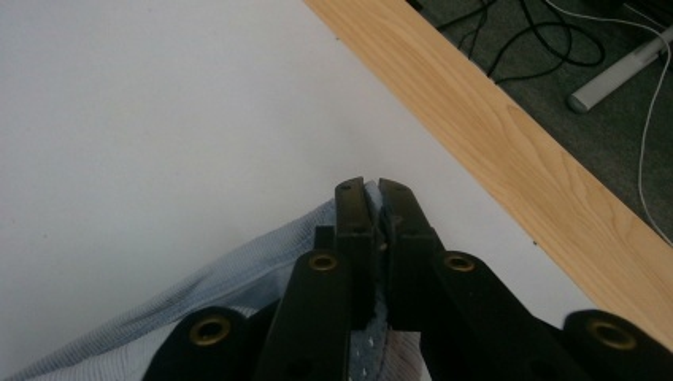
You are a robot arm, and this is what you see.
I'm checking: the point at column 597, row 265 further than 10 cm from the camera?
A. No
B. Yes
B
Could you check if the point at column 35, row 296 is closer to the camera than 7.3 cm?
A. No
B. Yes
A
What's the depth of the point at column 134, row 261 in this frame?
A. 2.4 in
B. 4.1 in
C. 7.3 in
C
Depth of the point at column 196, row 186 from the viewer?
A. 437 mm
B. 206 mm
B
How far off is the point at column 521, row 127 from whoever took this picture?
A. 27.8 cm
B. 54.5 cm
A
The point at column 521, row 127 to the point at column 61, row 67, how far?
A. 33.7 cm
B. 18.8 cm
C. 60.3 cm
A
